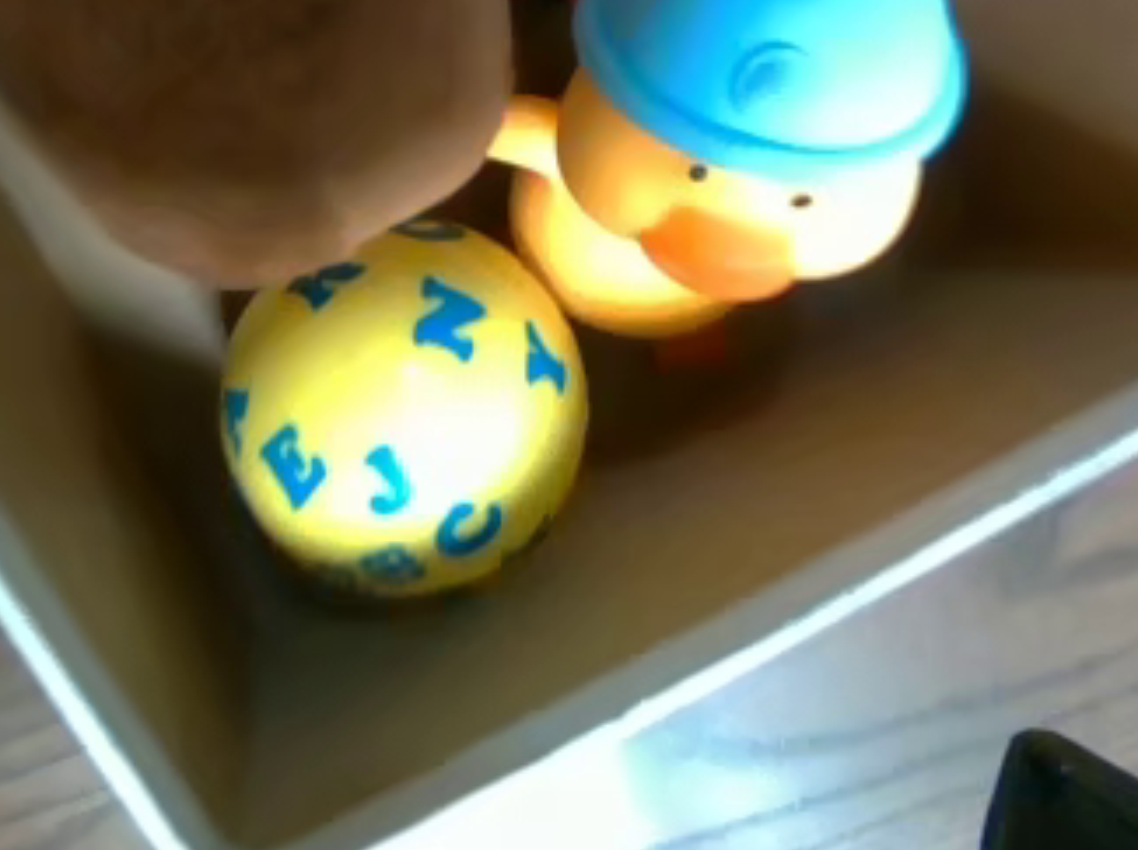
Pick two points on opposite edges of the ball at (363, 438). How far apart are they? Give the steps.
True span ≈ 6.1 cm
Edge pixels: (243, 497), (573, 337)
Span in pixels = √((573 - 243)² + (497 - 337)²) = 367 px
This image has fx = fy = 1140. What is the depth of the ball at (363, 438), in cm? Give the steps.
Depth = focal length · true span / span in pixels = 1140 · 6.1 / 367 = 18.9 cm
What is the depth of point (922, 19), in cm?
14.3
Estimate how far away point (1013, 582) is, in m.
0.275
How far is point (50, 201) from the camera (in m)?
0.222
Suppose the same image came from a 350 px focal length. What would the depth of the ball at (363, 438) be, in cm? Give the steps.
Depth = focal length · true span / span in pixels = 350 · 6.1 / 367 = 5.8 cm
